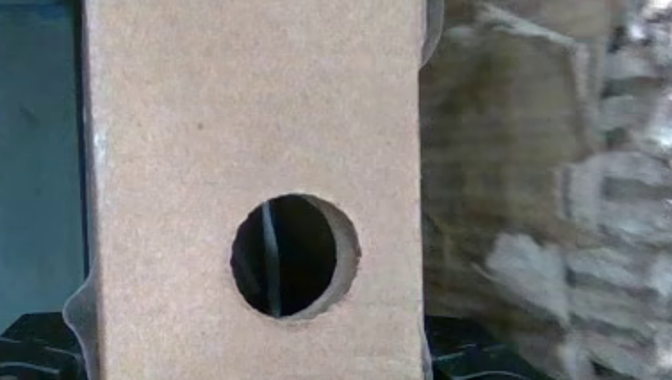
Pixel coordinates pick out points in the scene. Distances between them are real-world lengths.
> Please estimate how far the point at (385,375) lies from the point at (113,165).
2.1 inches
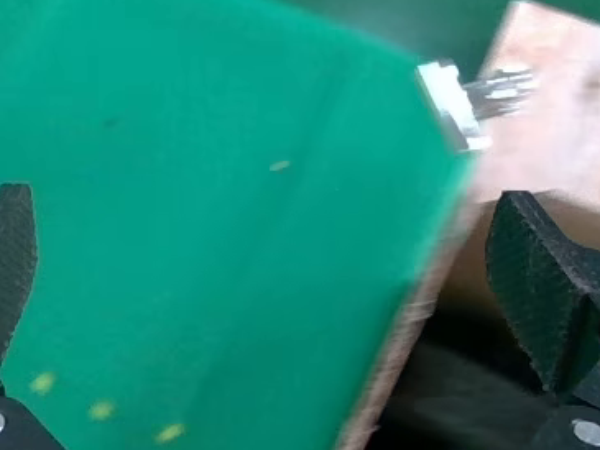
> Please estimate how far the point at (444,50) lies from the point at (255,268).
8.2 inches
